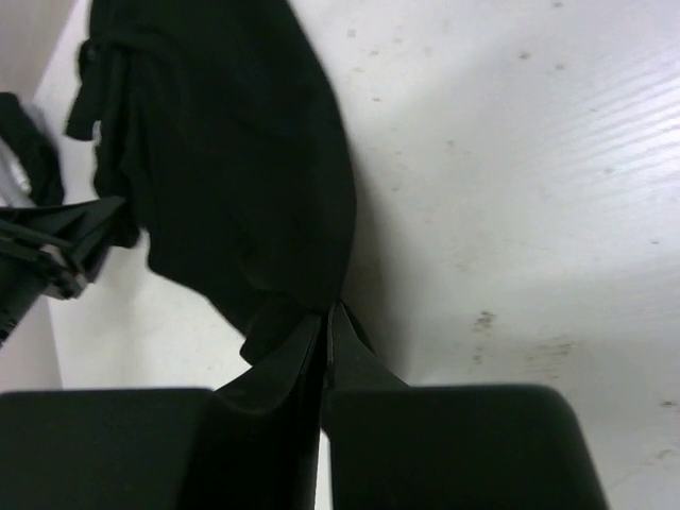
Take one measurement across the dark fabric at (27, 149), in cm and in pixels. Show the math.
True size: about 4.7 cm
Edge pixels: (16, 155), (47, 140)
Apparent size = sqrt((47 - 16)^2 + (155 - 140)^2) = 34 px
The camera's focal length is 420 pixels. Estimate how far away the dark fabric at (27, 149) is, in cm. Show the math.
Distance from the camera = focal length * true size / apparent size = 420 * 4.7 / 34 = 58.1 cm
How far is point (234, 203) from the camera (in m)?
0.28
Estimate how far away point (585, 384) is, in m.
0.16
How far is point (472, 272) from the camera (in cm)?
18.5
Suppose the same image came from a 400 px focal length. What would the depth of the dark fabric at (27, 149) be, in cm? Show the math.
Distance from the camera = focal length * true size / apparent size = 400 * 4.7 / 34 = 55.3 cm
